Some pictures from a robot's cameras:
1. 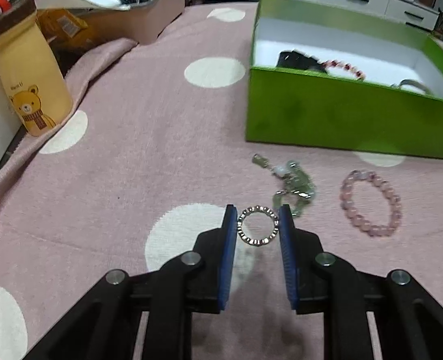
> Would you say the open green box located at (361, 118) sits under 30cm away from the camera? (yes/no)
Yes.
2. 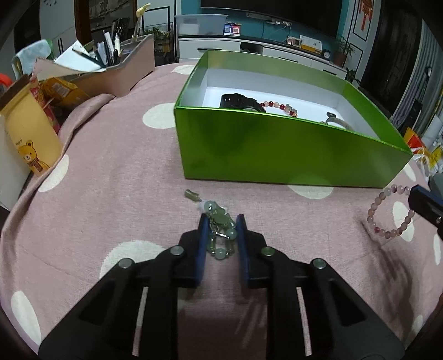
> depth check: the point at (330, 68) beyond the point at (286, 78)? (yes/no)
Yes.
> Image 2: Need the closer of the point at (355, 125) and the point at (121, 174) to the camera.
The point at (121, 174).
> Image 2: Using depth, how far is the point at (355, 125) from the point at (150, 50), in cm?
About 46.4cm.
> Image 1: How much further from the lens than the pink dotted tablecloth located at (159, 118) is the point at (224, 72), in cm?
About 4.2cm.
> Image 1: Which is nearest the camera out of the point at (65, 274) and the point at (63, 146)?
The point at (65, 274).
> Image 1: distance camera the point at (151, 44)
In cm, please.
About 32.3cm.
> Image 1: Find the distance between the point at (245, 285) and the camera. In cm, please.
About 14.5cm.
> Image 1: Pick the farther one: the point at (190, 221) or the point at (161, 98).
The point at (161, 98).
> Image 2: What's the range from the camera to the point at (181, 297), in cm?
About 9.2cm.
